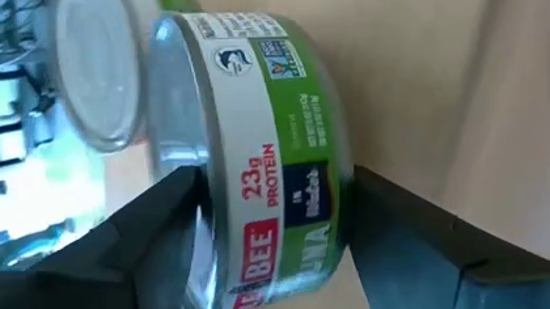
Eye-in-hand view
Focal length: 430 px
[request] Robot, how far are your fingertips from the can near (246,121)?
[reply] 0.026 m in a straight line.
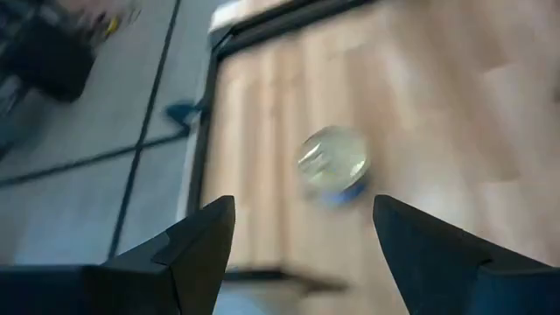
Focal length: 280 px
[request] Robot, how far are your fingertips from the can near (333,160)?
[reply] 0.227 m in a straight line.
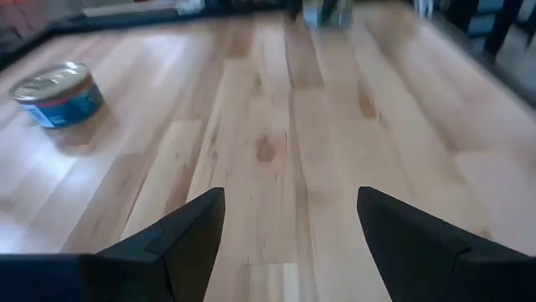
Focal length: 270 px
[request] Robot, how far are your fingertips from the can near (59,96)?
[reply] 0.319 m in a straight line.
